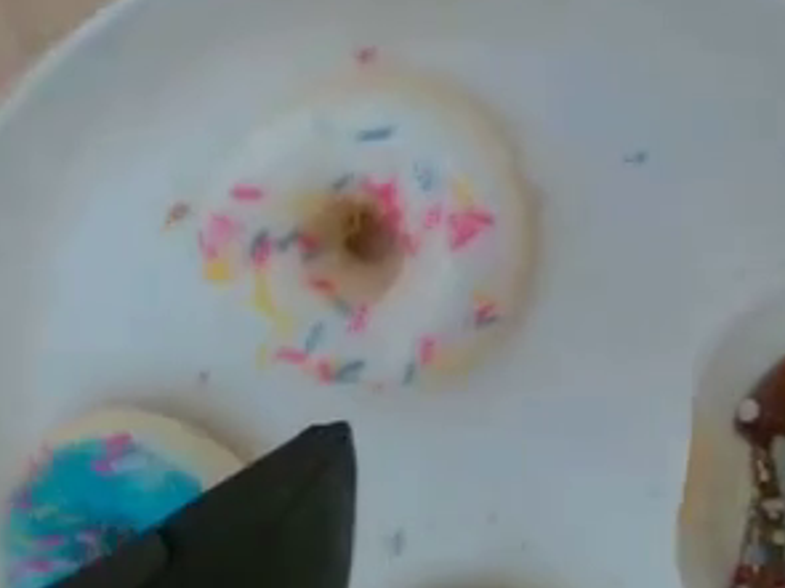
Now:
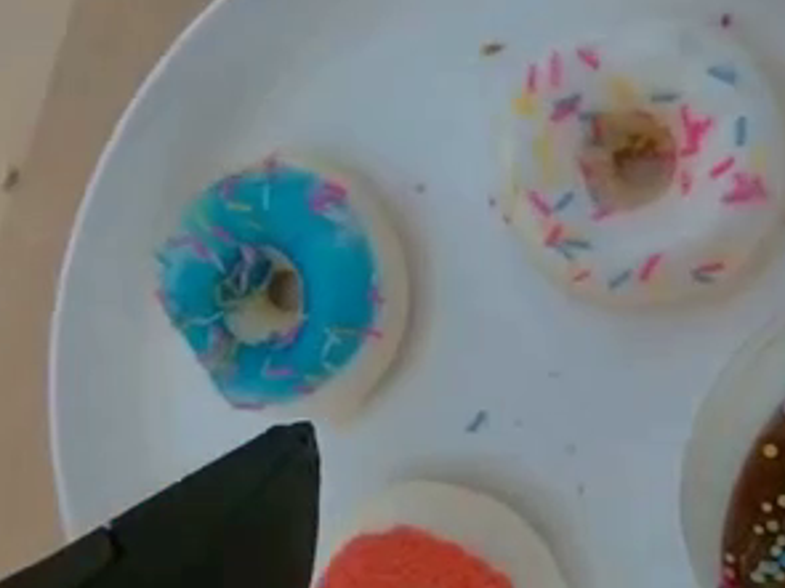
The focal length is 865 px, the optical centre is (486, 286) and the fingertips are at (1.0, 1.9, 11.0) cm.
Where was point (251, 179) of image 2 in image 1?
[40, 478]
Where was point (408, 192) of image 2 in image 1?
[195, 386]
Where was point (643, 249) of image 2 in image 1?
[411, 334]
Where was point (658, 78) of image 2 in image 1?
[324, 167]
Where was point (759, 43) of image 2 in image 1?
[411, 67]
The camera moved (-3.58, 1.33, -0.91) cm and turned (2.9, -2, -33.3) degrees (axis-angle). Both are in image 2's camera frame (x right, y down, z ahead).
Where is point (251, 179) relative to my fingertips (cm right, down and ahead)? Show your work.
In image 1: (40, 478)
Lens distortion: small
Without the rotation = (40, 478) rotated by (-2.9, 2, 33.3) degrees = (31, 252)
Shift in x = 31 − 251 = -220 px
Pixels from centre = 31 − 486 = -455 px
Depth = (focal length × move right − pixels from centre × move ahead) ÷ shift = (865 × (-3.58) − (-455) × (-0.91)) ÷ (-220) = (-3096.7 − 414.05) ÷ (-220) = -3510.75 ÷ (-220) = 16.0 cm
Right of the camera = (x − centre x) × depth ÷ focal length = (251 − 486) × 16.0 ÷ 865 = -4.3 cm
Down from the camera = (y − centre y) × depth ÷ focal length = (179 − 286) × 16.0 ÷ 865 = -2.0 cm
From the fingertips = (right, down, depth) − fingertips = (-4.3, -2.0, 16.0) − (1.0, 1.9, 11.0) = (-5.3, -3.9, 5.0) cm
Between the fingers? no
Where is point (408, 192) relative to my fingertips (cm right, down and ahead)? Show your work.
In image 1: (195, 386)
Lens distortion: small
Without the rotation = (195, 386) rotated by (-2.9, 2, 33.3) degrees = (207, 260)
Shift in x = 207 − 408 = -201 px
Pixels from centre = 207 − 486 = -279 px
Depth = (focal length × move right − pixels from centre × move ahead) ÷ shift = (865 × (-3.58) − (-279) × (-0.91)) ÷ (-201) = (-3096.7 − 253.89) ÷ (-201) = -3350.59 ÷ (-201) = 16.7 cm
Right of the camera = (x − centre x) × depth ÷ focal length = (408 − 486) × 16.7 ÷ 865 = -1.5 cm
Down from the camera = (y − centre y) × depth ÷ focal length = (192 − 286) × 16.7 ÷ 865 = -1.8 cm
From the fingertips = (right, down, depth) − fingertips = (-1.5, -1.8, 16.7) − (1.0, 1.9, 11.0) = (-2.5, -3.7, 5.7) cm
Between the fingers? no
